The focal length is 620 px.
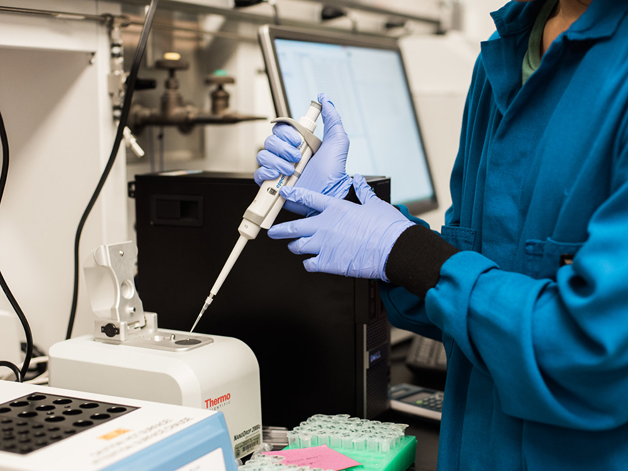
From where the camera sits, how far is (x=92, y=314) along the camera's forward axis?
46.8 inches

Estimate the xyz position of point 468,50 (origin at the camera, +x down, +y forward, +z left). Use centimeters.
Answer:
(-71, 237, -59)

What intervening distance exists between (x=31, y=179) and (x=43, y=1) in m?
0.36

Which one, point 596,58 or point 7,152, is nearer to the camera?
point 596,58

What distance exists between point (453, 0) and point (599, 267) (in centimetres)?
219

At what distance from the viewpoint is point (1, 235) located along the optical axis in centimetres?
126

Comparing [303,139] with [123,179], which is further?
[123,179]

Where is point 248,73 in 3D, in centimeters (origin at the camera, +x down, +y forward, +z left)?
(-47, 179, 19)

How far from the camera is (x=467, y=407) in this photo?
2.71 ft

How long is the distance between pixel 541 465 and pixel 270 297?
1.59 ft

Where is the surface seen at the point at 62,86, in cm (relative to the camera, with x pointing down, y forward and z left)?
(-29, 120, 49)

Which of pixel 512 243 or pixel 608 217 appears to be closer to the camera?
pixel 608 217

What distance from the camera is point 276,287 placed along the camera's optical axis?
102 centimetres

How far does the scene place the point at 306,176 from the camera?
900 mm

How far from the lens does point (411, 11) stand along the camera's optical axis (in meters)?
2.27

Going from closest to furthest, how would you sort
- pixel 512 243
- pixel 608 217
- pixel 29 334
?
1. pixel 608 217
2. pixel 512 243
3. pixel 29 334

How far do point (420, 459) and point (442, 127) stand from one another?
138 centimetres

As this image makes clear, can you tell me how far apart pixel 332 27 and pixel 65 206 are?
3.76 ft

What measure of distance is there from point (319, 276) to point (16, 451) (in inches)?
20.5

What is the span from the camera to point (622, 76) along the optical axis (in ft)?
2.17

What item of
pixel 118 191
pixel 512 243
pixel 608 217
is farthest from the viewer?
pixel 118 191

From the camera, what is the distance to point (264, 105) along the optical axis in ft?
6.13

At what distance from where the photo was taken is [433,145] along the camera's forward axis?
6.89ft
